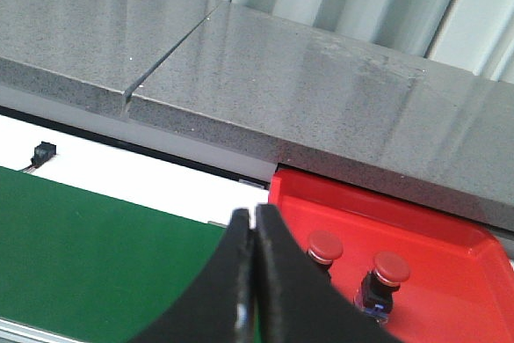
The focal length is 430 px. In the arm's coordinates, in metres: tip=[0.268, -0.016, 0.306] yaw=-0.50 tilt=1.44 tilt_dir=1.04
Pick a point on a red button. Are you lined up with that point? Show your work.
Red button: pixel (391, 266)
Going straight down, the gripper lands: below the picture
Error right in the picture ≈ 0.181 m
Error up in the picture ≈ 0.225 m
Picture right, in the arm's axes = (cos(yaw), sin(yaw)) = (cos(-0.50), sin(-0.50)) = (0.878, -0.479)
Picture up, in the arm's axes = (-sin(yaw), cos(yaw)) = (0.479, 0.878)
Move = error right * picture right + error up * picture up = 0.181 * (0.878, -0.479) + 0.225 * (0.479, 0.878) = (0.267, 0.111) m
New position = tip + move = (0.268, -0.016) + (0.267, 0.111) = (0.535, 0.095) m
Length of the move = sqrt(0.267^2 + 0.111^2) = 0.289 m
Lined up (within 0.02 m)? 0.289 >= 0.02, so no
